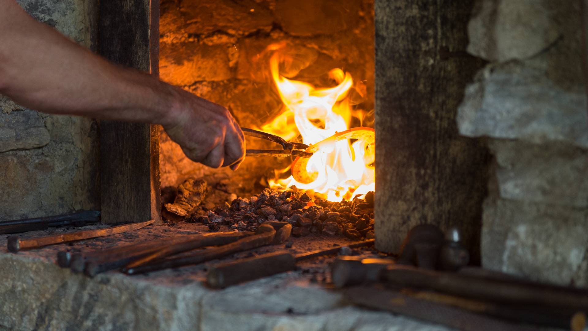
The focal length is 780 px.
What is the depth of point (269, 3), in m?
1.34
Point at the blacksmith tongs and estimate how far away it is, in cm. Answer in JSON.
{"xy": [278, 140], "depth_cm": 117.1}
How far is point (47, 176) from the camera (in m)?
1.14
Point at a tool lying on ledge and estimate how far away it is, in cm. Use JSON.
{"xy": [153, 253], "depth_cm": 91.3}
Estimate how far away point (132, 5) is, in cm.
113.2
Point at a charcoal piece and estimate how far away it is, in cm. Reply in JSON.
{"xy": [185, 199], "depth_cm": 127.3}
